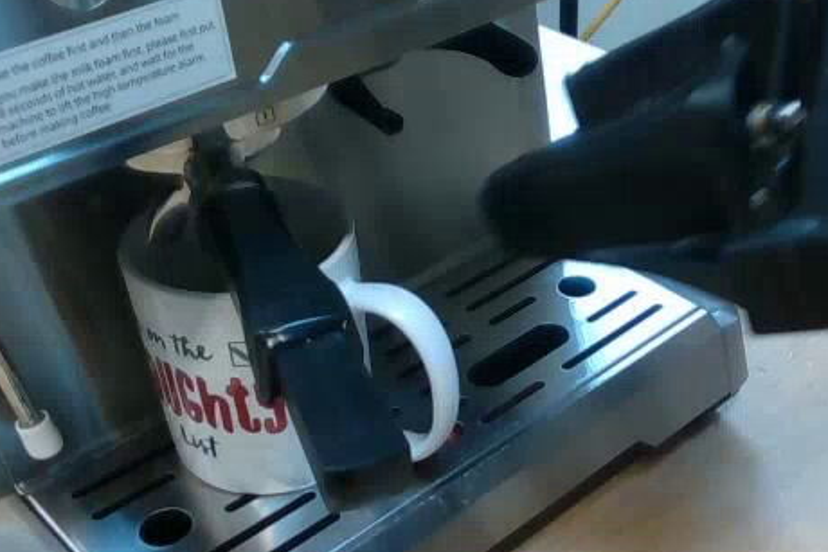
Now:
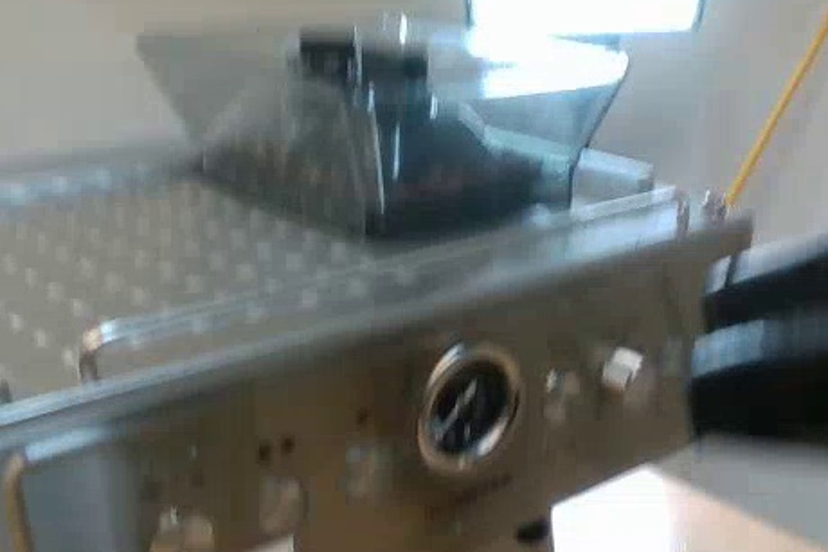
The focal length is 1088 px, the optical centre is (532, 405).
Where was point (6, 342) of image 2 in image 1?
out of view
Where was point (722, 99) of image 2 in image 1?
out of view
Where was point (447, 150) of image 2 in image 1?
out of view
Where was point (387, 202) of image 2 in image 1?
out of view
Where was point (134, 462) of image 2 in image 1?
out of view
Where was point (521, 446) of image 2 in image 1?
out of view
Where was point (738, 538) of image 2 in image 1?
hidden
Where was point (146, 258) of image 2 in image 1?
out of view
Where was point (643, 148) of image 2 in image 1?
out of view
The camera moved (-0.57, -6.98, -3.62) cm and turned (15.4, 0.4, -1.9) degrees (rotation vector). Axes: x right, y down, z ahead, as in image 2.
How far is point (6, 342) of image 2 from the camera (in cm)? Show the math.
In image 1: out of view, so can't triangulate
Estimated depth ≈ 29.0 cm
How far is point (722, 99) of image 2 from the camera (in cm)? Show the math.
In image 1: out of view, so can't triangulate
Estimated depth ≈ 139.9 cm
